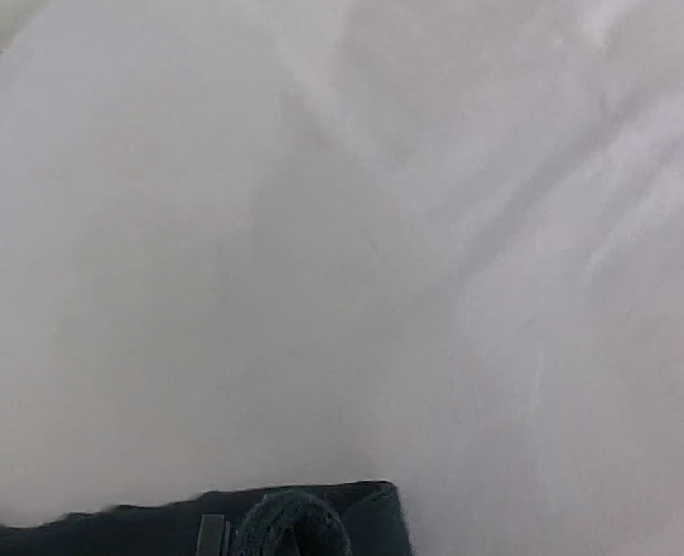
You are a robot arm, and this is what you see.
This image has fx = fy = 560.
<question>Tell me how far into the scene the point at (614, 497) sits, measured from the camera.</question>
<answer>Approximately 126 mm.</answer>
<question>Let me know whether the point at (589, 499) is farther from the camera than 70 mm. Write 1 for yes and 0 for no.</question>
<answer>1</answer>
<question>Tell me how far it is between the point at (683, 458) and the point at (583, 502).</question>
<answer>Approximately 31 mm.</answer>
<question>The point at (683, 458) is less than 60 mm from camera, true? Write 1 for yes and 0 for no.</question>
<answer>0</answer>
<question>How far back from the lens is the point at (644, 492)?</question>
<answer>Approximately 123 mm.</answer>
